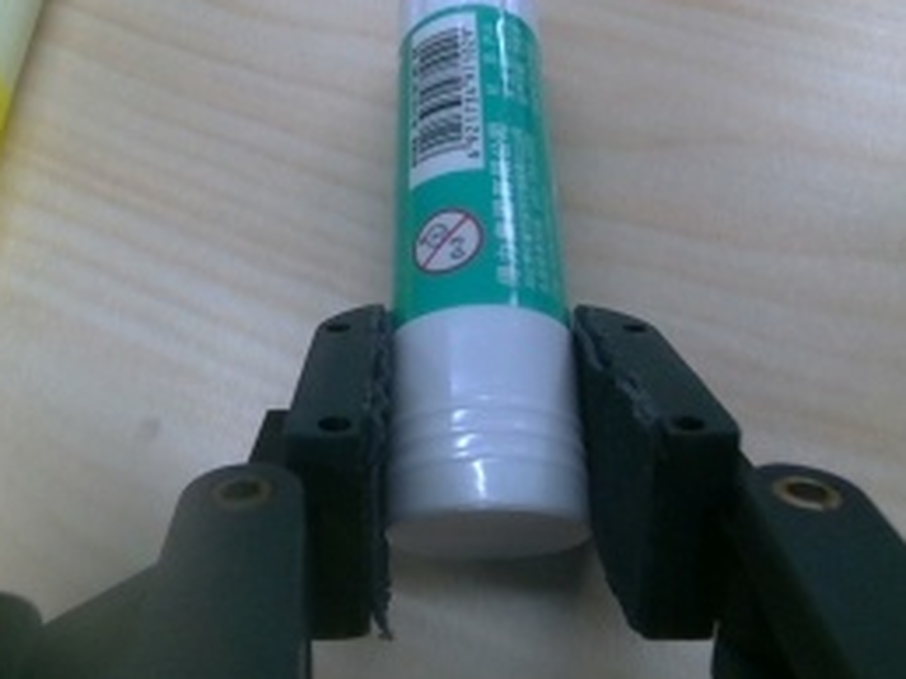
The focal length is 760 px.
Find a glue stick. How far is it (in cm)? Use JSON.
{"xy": [484, 488], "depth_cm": 7.9}
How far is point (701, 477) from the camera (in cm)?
7.1
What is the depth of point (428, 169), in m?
0.099
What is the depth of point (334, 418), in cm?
7.4
